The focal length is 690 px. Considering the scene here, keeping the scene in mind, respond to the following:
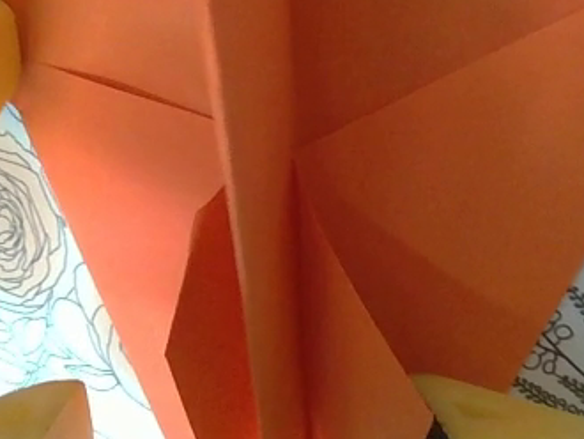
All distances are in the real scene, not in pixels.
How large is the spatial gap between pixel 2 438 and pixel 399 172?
0.058 metres

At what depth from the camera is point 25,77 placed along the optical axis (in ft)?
0.383

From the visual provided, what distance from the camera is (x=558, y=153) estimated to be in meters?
0.085

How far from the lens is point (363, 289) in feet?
0.338

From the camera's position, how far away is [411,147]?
0.093m

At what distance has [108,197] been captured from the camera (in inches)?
4.70

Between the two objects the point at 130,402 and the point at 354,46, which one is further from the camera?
the point at 130,402

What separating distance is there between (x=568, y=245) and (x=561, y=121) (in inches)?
0.61

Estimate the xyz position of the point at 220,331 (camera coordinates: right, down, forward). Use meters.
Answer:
(-0.010, 0.015, 0.096)

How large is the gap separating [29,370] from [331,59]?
9.7 centimetres

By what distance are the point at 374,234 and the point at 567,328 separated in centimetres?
2.7

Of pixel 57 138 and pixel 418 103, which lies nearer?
pixel 418 103

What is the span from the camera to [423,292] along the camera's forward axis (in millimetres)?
99

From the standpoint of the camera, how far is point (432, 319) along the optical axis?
0.100 metres

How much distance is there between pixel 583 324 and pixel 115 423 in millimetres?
89

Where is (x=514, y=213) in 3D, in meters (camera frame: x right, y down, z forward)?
(0.028, -0.001, 0.090)

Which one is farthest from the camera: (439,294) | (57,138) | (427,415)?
(57,138)

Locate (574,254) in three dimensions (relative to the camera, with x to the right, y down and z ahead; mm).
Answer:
(34, 4, 88)

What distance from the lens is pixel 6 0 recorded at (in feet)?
0.369

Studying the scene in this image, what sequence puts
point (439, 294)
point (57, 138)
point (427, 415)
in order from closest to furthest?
1. point (427, 415)
2. point (439, 294)
3. point (57, 138)

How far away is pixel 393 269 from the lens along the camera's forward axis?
100mm

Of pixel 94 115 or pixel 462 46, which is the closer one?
pixel 462 46
